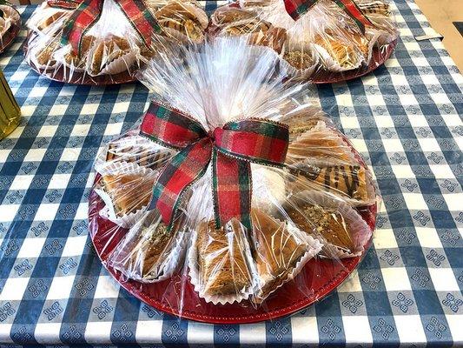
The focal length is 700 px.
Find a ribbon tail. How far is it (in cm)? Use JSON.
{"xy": [180, 178], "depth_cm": 74.5}
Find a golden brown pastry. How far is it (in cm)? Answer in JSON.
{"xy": [274, 252], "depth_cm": 73.4}
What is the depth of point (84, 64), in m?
1.021
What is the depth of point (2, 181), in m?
0.907
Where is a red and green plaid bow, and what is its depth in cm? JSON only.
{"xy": [221, 154], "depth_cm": 74.9}
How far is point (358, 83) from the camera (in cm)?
104.0
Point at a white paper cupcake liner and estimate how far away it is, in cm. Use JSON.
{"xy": [347, 215], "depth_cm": 78.5}
